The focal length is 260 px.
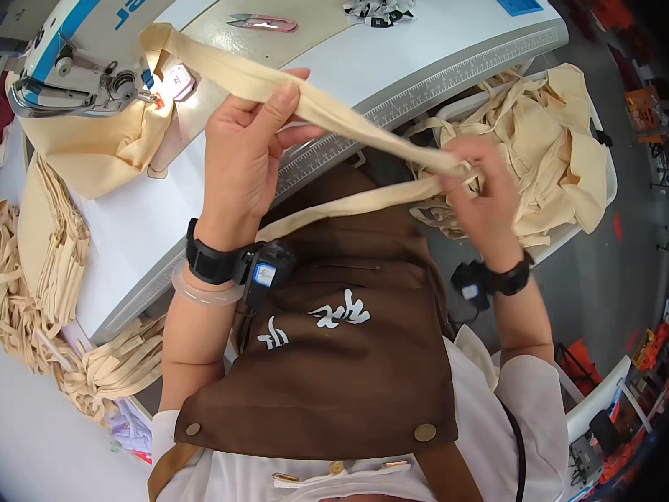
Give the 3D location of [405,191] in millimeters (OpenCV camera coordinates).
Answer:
(69, -57, 238)

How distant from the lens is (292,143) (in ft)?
0.65

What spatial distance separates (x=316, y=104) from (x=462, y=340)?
62.2 cm

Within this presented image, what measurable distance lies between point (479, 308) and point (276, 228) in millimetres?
274

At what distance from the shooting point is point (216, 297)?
0.756 feet

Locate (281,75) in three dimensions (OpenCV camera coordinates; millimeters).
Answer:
(-34, -122, 145)

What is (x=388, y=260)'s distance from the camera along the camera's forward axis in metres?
0.40

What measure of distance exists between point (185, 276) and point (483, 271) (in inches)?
11.94

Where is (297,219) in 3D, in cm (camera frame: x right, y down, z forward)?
(-4.6, -3.9, 31.4)

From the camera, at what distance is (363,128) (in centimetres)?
16.3

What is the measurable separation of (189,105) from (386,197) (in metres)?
0.28

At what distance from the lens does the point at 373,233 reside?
1.378ft

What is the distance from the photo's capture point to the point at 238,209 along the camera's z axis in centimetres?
17.5

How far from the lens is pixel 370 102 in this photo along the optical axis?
0.787ft

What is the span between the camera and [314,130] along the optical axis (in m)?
0.18

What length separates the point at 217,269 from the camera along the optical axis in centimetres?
19.6
